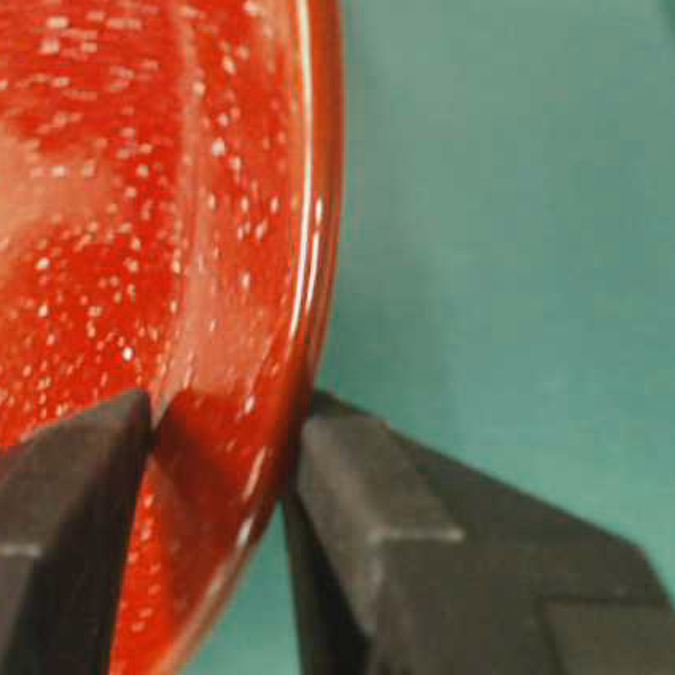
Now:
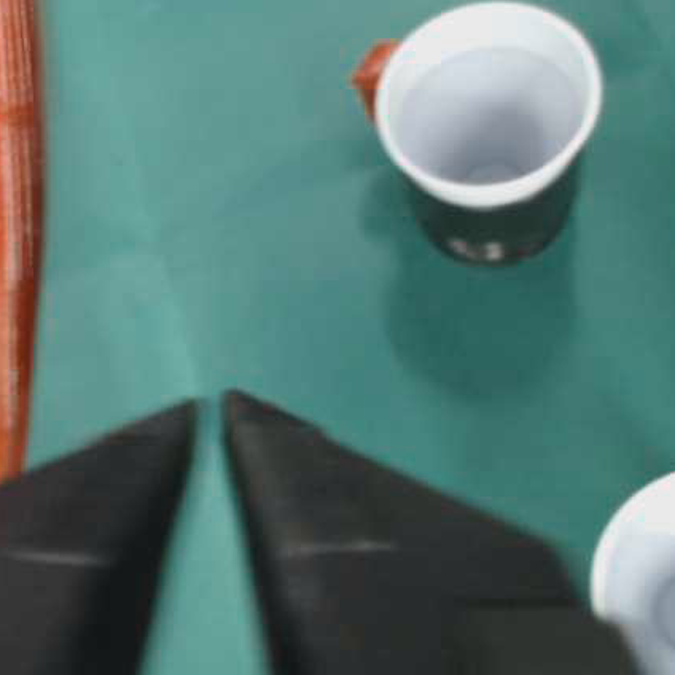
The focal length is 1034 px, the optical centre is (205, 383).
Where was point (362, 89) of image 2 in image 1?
out of view
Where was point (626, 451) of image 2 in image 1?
out of view
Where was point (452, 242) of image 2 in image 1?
out of view
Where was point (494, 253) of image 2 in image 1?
out of view
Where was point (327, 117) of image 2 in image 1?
out of view
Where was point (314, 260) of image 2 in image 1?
out of view
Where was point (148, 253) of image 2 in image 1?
out of view
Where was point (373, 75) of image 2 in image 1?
out of view
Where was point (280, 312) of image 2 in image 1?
out of view
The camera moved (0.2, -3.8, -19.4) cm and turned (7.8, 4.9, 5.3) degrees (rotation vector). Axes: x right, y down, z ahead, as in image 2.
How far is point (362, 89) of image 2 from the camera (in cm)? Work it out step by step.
Same point in image 1: out of view, so can't triangulate
Depth by eye ≈ 42.7 cm
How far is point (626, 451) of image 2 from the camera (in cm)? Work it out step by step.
Same point in image 1: out of view, so can't triangulate
Depth by eye ≈ 40.8 cm
